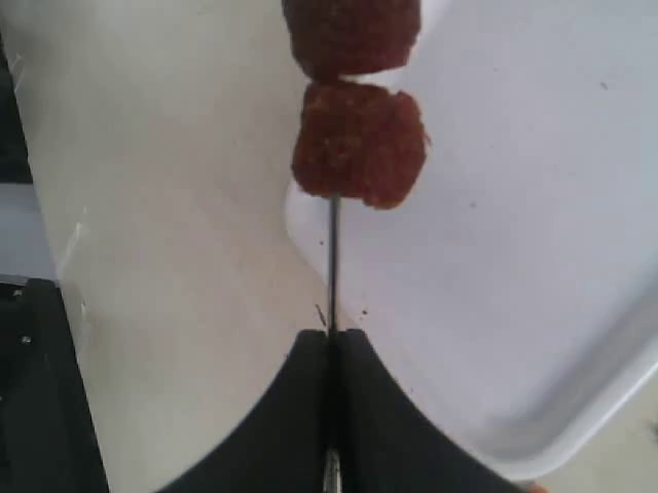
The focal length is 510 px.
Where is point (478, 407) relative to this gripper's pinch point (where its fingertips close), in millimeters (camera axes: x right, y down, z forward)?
(57, 37, 79)

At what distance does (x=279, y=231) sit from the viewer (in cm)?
31.1

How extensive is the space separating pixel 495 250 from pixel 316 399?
0.144 metres

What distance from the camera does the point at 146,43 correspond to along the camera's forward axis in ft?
1.816

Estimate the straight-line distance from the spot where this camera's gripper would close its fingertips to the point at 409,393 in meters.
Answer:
0.108

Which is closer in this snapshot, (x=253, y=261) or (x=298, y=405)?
(x=298, y=405)

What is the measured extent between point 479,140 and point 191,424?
243 millimetres

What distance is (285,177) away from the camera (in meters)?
0.322

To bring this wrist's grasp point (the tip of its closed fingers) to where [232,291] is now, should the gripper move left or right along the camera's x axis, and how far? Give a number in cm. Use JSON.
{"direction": "left", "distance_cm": 6.3}

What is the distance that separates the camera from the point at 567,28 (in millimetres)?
214

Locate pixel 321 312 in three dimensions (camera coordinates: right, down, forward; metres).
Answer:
(-0.003, 0.046, 0.270)

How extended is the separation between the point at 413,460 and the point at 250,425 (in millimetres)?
25

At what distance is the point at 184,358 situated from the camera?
13.57 inches

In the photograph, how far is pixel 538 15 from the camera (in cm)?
22.4

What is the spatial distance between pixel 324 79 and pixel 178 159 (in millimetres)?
353

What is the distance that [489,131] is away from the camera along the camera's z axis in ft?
0.740

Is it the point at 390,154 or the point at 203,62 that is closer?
the point at 390,154

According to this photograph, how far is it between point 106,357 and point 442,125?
337 mm

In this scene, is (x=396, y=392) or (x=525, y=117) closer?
(x=396, y=392)

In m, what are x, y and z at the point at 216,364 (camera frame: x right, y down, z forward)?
(-0.070, 0.087, 0.320)

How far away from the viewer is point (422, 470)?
6.5 centimetres

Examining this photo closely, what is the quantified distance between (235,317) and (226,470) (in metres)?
0.259

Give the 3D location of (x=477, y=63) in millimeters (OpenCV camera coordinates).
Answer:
(71, -77, 239)

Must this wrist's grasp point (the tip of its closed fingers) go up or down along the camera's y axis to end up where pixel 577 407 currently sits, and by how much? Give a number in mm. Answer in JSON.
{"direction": "down", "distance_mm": 27}

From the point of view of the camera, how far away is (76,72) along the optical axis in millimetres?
712

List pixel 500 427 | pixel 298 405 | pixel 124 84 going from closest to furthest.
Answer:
pixel 298 405, pixel 500 427, pixel 124 84

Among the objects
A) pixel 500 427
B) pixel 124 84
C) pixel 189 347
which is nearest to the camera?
pixel 500 427
